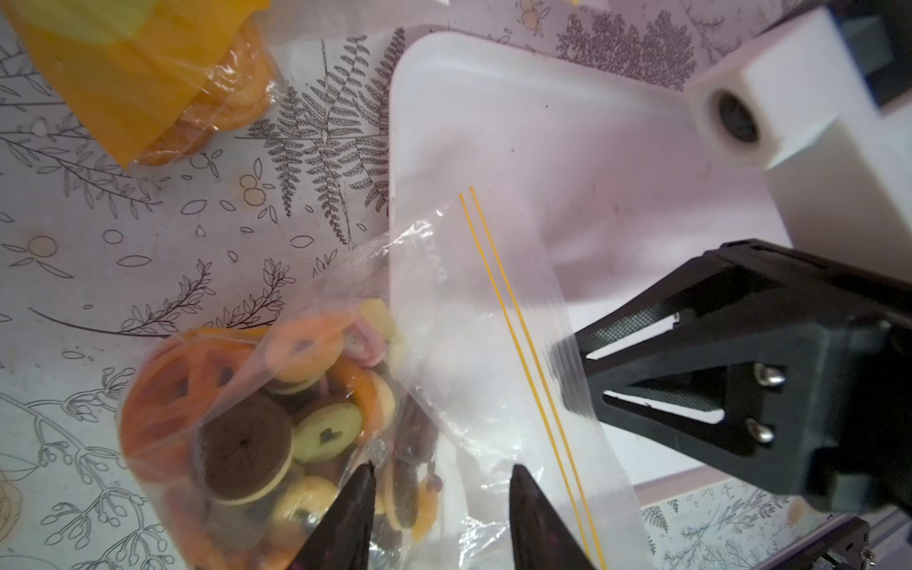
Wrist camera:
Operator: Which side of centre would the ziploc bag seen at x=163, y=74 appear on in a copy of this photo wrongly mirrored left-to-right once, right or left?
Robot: right
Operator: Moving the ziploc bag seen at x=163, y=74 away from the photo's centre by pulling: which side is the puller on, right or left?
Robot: left
